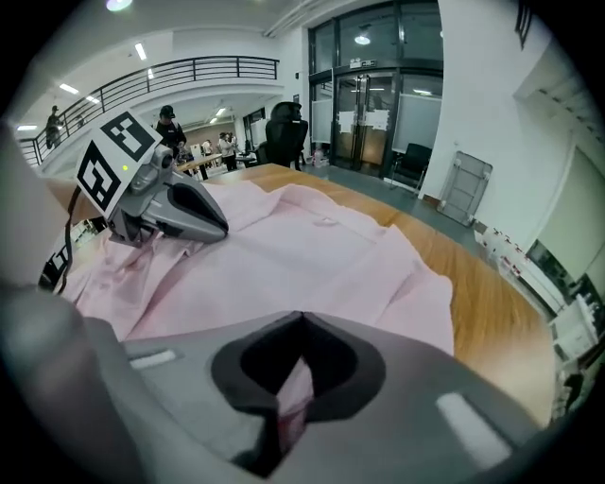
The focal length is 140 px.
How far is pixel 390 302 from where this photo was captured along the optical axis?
118 millimetres

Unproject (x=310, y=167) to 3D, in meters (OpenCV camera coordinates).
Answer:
(0.196, -2.189, 3.894)

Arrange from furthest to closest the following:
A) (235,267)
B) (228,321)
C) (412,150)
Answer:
(412,150) → (235,267) → (228,321)

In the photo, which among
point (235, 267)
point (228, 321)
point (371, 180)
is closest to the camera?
point (228, 321)

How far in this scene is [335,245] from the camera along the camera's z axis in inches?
7.07

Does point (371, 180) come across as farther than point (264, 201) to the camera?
Yes

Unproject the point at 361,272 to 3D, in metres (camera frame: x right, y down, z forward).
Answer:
(0.058, 0.030, 0.135)

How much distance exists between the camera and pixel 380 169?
2.965 meters

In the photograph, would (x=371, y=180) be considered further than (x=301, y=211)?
Yes

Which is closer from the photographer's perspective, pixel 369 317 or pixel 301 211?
pixel 369 317

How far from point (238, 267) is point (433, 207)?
321.2 centimetres

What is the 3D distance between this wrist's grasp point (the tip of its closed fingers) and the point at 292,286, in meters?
0.030

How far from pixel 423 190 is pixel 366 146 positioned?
1747 mm

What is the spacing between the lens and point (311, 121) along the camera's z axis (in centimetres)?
367.6

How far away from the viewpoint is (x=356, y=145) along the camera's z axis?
10.137 feet

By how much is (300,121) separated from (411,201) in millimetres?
2373

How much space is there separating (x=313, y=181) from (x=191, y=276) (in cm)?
35.3

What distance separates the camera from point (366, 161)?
3.151 meters

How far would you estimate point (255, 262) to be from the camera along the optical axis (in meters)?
0.160

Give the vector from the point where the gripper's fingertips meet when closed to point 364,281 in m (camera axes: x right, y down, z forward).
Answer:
(0.066, -0.015, 0.023)

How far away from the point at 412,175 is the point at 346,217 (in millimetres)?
2975

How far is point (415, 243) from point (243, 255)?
0.799ft

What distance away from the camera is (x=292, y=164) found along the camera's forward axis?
1284 millimetres

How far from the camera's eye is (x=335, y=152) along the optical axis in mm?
3704

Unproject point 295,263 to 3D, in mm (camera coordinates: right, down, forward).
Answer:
(-9, 24, 158)

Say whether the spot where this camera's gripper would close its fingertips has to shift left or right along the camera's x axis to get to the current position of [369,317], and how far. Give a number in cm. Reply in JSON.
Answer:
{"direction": "right", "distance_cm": 6.5}
